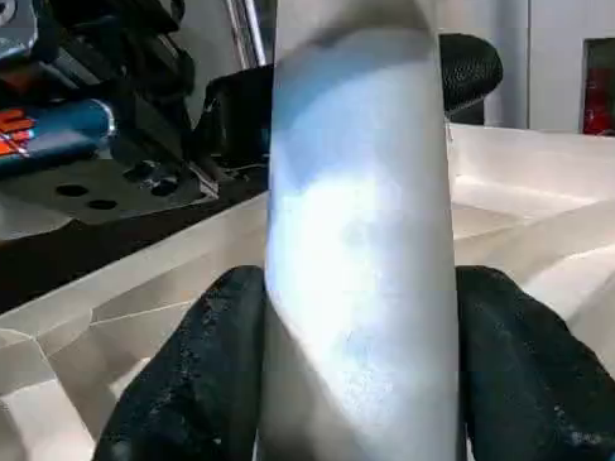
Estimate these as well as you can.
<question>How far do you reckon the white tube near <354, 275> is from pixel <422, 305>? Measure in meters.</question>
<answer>It comes to 0.013 meters.</answer>
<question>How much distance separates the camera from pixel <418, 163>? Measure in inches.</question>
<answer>Roughly 3.8 inches.</answer>
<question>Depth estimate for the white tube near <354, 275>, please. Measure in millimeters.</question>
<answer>Close to 87 millimeters.</answer>
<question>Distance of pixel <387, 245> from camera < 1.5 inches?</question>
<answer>Nope</answer>
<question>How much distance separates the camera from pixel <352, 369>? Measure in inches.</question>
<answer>It's roughly 3.2 inches from the lens.</answer>
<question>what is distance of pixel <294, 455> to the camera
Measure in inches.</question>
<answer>I'd estimate 3.2 inches.</answer>
